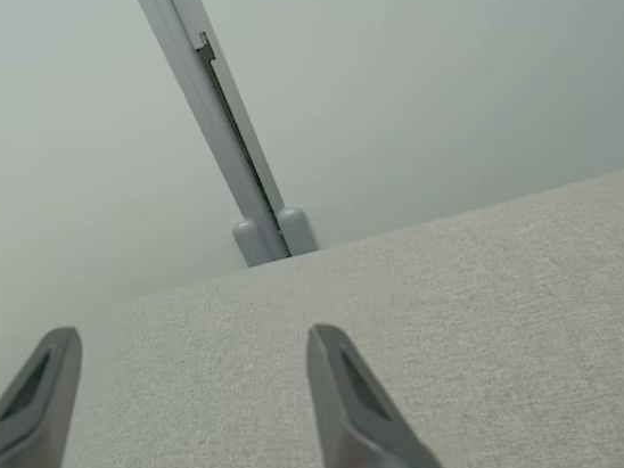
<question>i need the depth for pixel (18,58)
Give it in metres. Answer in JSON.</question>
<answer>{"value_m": 0.686}</answer>
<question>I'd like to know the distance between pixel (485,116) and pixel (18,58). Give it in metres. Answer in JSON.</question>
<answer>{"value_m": 0.600}</answer>
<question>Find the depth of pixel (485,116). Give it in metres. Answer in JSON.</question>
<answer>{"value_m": 0.746}</answer>
